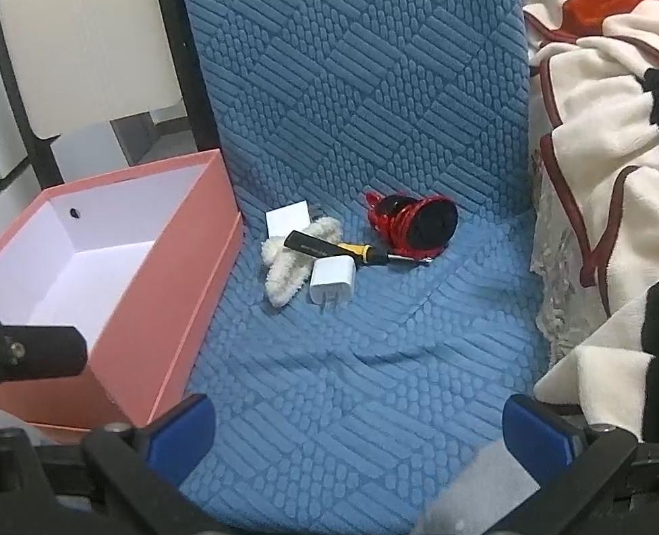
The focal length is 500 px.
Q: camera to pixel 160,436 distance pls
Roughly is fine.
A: 10 cm
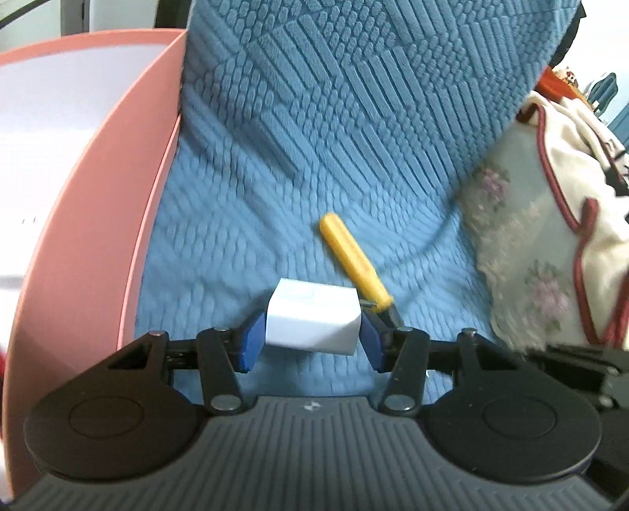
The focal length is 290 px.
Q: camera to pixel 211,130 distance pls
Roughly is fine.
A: 25 cm
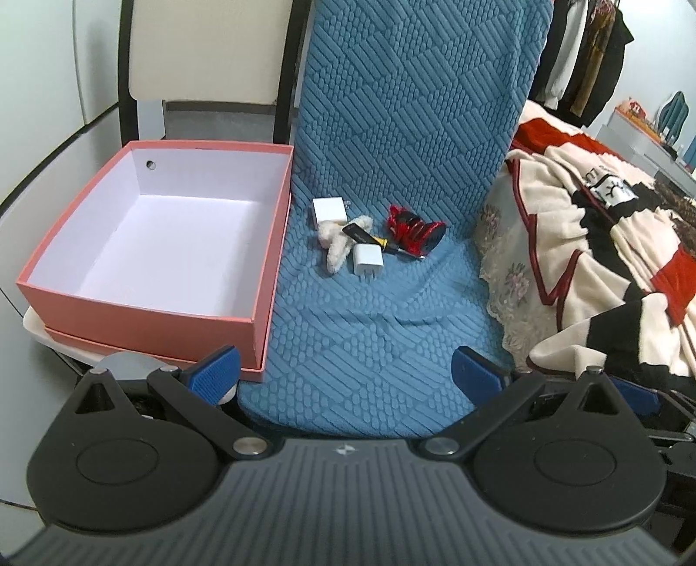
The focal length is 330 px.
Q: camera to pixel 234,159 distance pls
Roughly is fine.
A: 50 cm
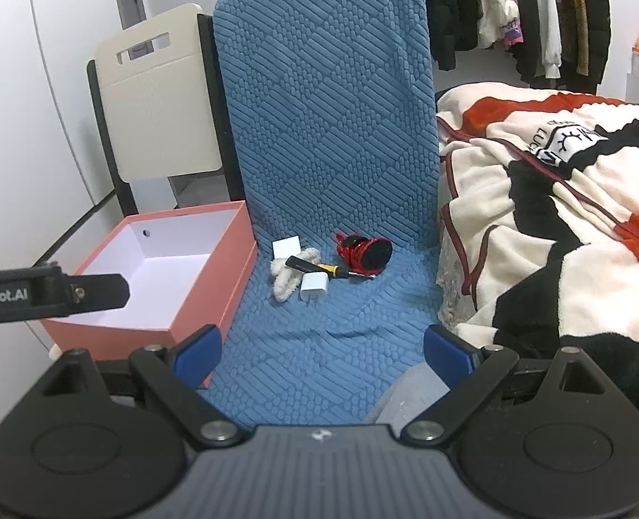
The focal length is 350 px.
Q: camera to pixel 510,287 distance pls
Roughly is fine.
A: 32 cm
